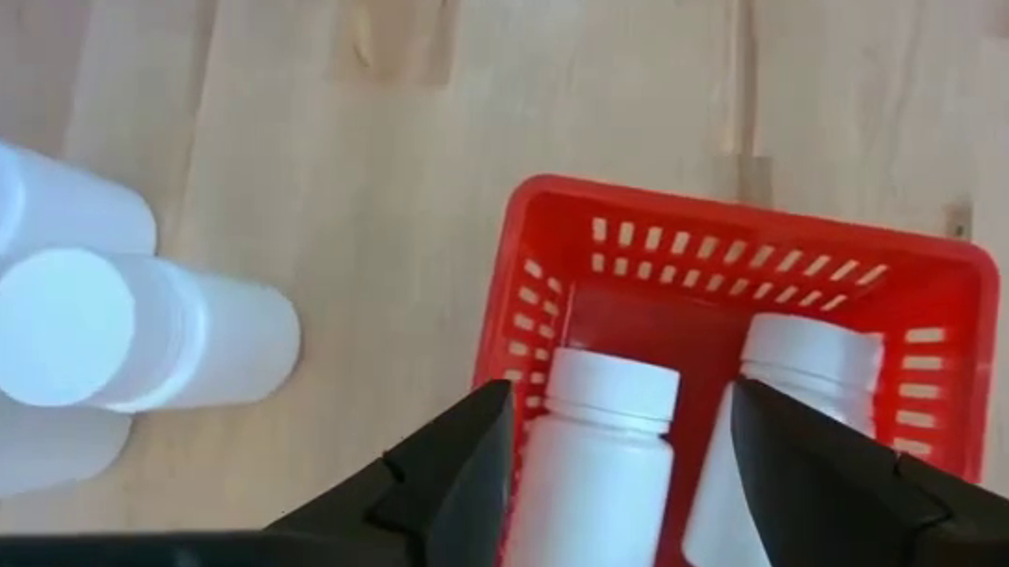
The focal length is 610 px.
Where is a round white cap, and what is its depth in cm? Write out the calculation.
Position in the image: (615, 385)
Edges: (550, 369), (675, 401)
Size in pixels = √((675 − 550)² + (401 − 369)²) = 129 px
Actual size ≈ 3.4 cm
Distance = focal length × actual size ÷ size in pixels = 610 × 3.4 ÷ 129 = 16.1 cm
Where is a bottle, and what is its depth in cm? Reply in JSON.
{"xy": [591, 491], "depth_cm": 15.1}
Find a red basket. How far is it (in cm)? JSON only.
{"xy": [642, 272], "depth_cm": 17.9}
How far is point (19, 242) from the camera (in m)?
0.16
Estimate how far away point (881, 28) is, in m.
0.20
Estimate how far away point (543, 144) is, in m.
0.20
